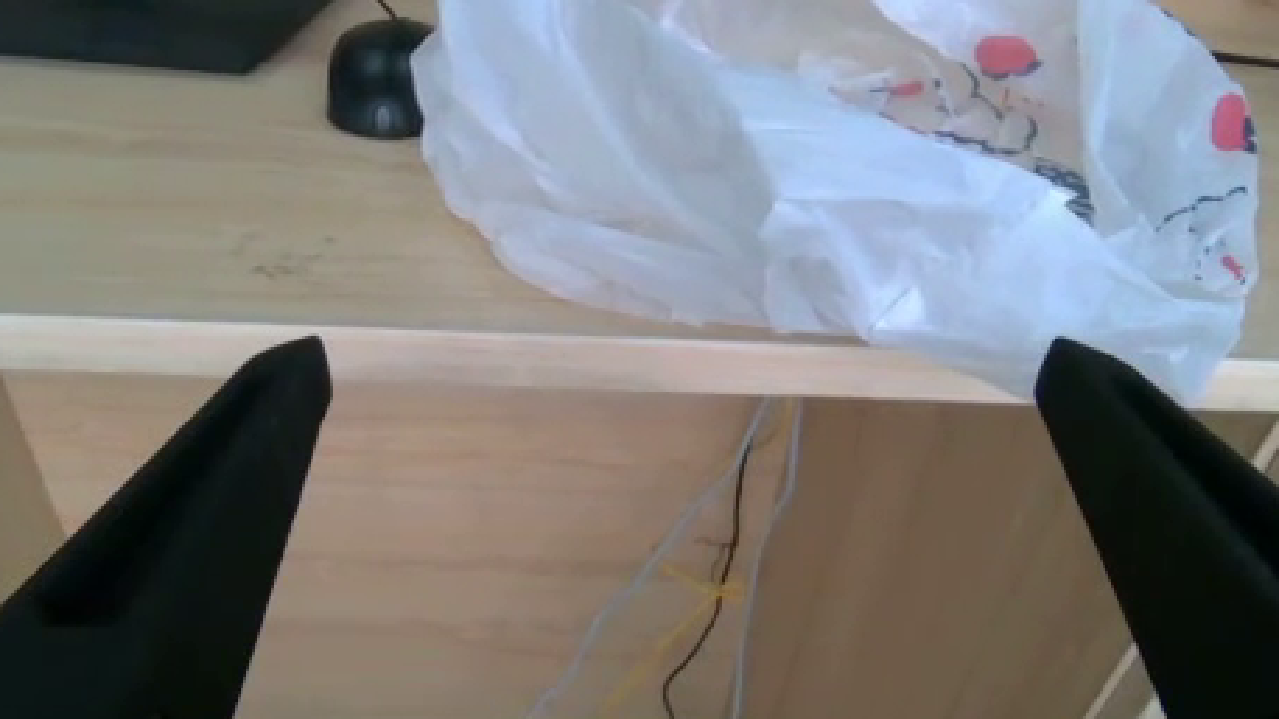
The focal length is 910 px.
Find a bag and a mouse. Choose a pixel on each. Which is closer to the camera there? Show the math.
Bag: at (852, 135), depth ≈ 17.8 cm
Mouse: at (379, 76), depth ≈ 36.3 cm
Comparison: 17.8 < 36.3
Answer: bag
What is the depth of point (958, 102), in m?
0.414
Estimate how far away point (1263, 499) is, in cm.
9.6
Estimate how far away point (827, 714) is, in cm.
75.8
